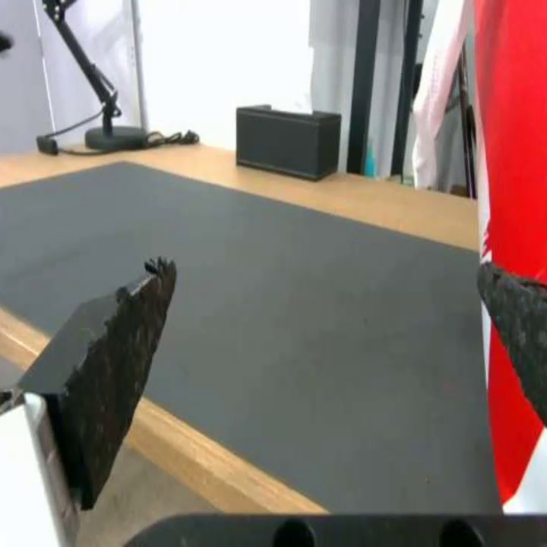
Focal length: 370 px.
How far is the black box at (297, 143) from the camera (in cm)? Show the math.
Actual size ~ 22.3 cm
Endpoints: (236, 136), (338, 148)
Size in the image = sqrt((338 - 236)**2 + (148 - 136)**2) = 103 px
Depth = focal length * actual size / size in the image = 370 * 22.3 / 103 = 80.1 cm
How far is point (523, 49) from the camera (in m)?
0.171
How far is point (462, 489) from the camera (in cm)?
22.0
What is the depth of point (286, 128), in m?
0.750
